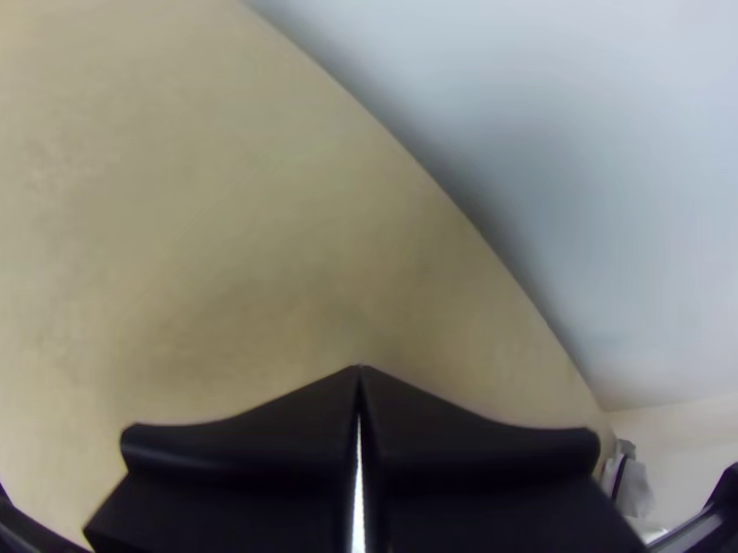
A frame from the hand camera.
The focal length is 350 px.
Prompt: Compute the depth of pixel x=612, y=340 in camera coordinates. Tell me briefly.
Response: 62.7 cm or so.

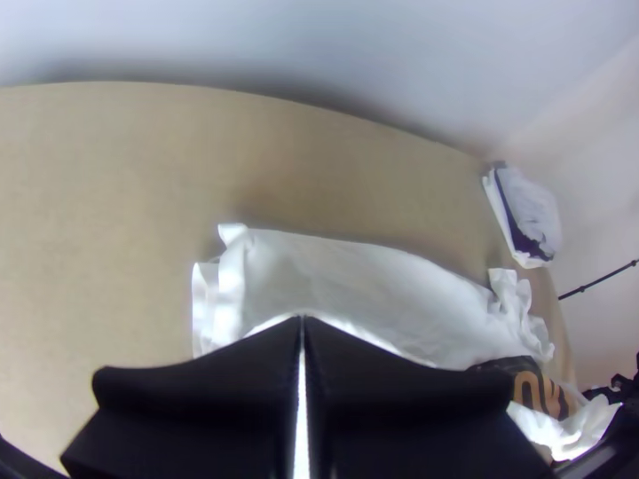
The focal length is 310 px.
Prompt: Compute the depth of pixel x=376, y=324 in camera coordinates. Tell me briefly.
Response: 28.1 cm or so.

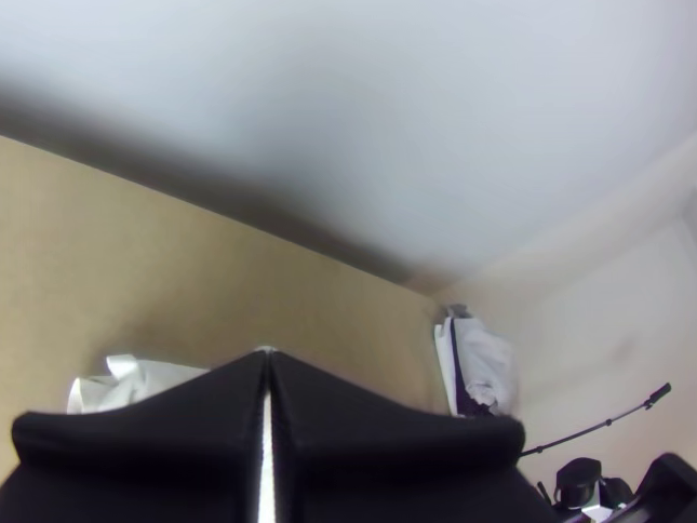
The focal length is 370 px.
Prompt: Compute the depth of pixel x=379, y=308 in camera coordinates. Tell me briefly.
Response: 58.1 cm or so.

